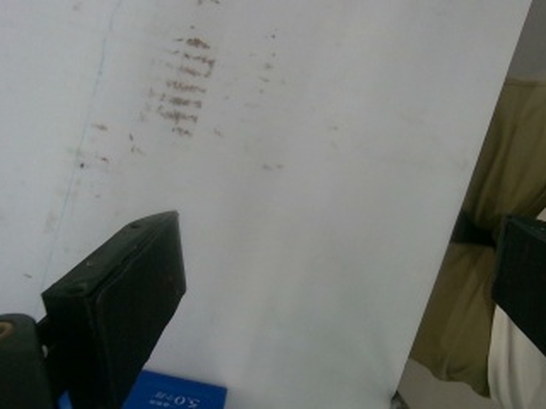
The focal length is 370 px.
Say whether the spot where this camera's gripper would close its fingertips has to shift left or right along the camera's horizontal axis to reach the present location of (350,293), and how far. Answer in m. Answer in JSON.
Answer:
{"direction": "right", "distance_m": 0.046}

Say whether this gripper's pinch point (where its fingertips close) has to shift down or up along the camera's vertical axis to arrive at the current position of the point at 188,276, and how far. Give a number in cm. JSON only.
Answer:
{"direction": "down", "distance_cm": 4.8}

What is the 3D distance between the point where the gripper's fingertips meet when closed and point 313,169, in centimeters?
18.1

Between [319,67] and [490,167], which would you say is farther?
[490,167]

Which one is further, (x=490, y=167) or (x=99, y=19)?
(x=490, y=167)

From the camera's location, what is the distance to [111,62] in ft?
0.923

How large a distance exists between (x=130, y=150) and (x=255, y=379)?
20.6cm

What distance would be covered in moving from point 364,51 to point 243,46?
0.093 meters

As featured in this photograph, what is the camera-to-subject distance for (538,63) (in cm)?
95.2

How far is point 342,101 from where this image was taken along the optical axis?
0.938 ft

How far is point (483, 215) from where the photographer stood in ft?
1.426

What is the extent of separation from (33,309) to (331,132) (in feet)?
0.878

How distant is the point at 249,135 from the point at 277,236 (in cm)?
8.1

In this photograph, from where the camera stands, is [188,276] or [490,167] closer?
[188,276]

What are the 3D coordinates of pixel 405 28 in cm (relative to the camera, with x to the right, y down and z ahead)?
(10.4, -13.8, 28.2)

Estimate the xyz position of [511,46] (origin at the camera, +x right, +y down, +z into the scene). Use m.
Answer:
(0.193, -0.128, 0.285)

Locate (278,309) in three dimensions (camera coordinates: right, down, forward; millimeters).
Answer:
(5, 84, 299)

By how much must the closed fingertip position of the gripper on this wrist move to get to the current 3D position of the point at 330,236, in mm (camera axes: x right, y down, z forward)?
(28, 18, 182)

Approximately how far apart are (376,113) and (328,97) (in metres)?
0.040

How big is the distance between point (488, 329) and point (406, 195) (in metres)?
0.220

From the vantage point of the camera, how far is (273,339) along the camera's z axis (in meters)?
0.301

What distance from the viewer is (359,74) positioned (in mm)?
284

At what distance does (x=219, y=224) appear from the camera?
29.2 cm

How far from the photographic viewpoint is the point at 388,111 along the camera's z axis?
28.7 cm

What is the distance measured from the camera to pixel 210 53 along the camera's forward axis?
0.282m
